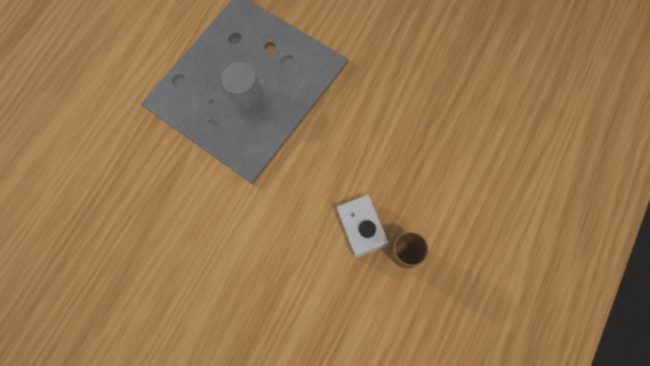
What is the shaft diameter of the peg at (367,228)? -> 0.020 meters.
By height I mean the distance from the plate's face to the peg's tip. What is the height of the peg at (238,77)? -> 0.049 meters.
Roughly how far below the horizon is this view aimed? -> 73 degrees.
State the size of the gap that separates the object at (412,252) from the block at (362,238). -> 0.007 meters.
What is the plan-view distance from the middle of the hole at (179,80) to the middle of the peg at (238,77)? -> 0.101 meters.
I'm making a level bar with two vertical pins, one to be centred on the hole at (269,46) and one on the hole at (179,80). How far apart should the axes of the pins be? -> 0.133 meters.
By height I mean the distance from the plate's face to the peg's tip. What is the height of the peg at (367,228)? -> 0.007 meters.
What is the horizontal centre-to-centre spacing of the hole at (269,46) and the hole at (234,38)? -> 0.052 meters.
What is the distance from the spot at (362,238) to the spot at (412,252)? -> 0.065 meters.
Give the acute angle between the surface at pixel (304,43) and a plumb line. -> 90 degrees.
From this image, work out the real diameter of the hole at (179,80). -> 0.019 meters.
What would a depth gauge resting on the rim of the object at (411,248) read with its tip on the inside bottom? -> 0.054 meters.
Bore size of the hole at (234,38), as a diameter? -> 0.019 meters.
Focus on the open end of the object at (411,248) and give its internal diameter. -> 0.034 meters.
